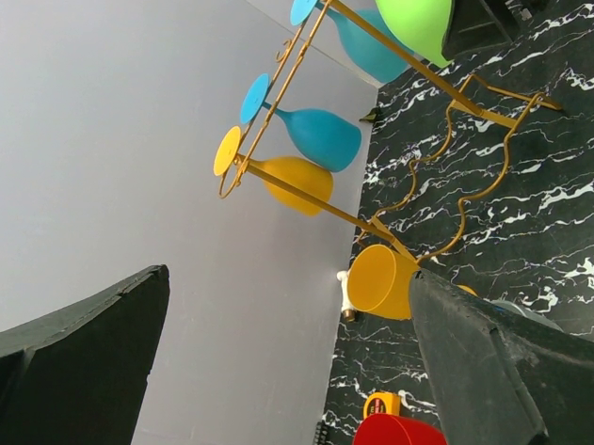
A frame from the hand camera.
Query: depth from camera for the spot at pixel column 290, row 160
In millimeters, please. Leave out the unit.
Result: 613
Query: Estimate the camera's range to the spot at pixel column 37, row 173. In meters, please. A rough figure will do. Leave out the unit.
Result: 0.56
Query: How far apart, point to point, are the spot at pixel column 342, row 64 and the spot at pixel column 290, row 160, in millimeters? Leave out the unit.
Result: 424
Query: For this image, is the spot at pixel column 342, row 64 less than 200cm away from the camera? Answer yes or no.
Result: yes
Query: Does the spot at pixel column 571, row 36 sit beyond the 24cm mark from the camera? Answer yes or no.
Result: yes
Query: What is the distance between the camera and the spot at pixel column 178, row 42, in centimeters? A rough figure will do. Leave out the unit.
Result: 72
